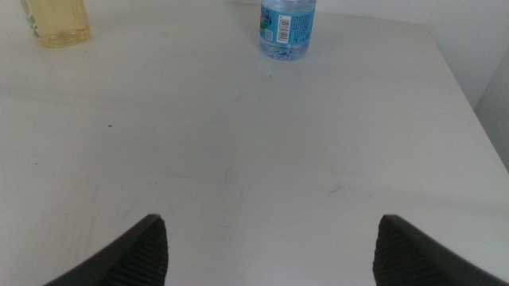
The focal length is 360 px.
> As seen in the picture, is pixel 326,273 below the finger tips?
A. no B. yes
B
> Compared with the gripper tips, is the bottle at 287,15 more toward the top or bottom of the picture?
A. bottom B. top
B
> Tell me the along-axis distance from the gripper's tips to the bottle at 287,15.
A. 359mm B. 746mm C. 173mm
A
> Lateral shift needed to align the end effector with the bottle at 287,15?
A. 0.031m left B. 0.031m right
B
